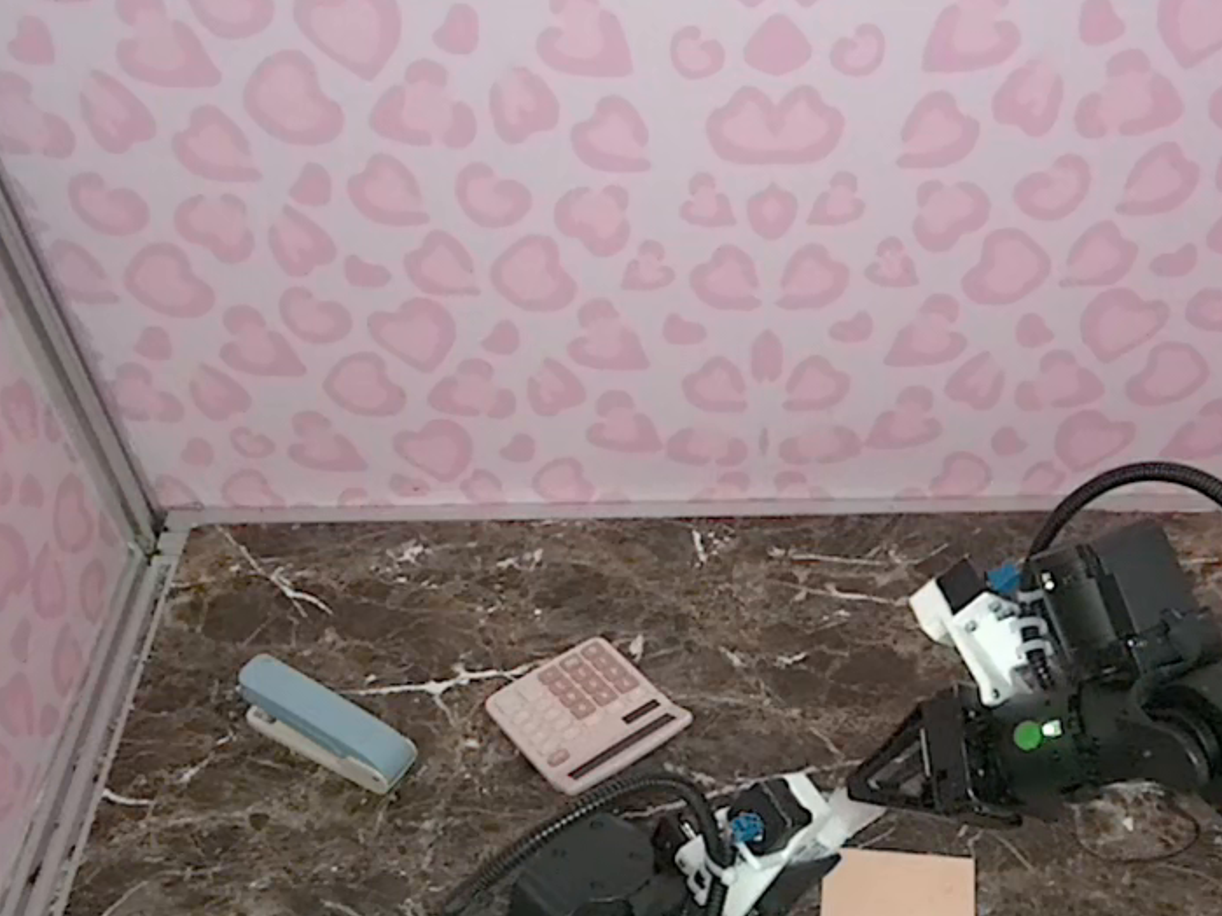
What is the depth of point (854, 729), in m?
1.075
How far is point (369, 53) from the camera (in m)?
0.940
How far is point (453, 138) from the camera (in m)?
0.992
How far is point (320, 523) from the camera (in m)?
1.225
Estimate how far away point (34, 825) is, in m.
1.082
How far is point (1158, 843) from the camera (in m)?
1.009
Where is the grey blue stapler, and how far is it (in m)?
(310, 719), 1.028 m
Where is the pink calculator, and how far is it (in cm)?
(588, 708), 106.6 cm
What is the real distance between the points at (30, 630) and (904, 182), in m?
0.808
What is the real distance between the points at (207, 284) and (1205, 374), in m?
0.861
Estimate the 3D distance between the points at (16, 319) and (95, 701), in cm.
33.0
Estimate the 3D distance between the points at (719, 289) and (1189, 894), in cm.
60.4
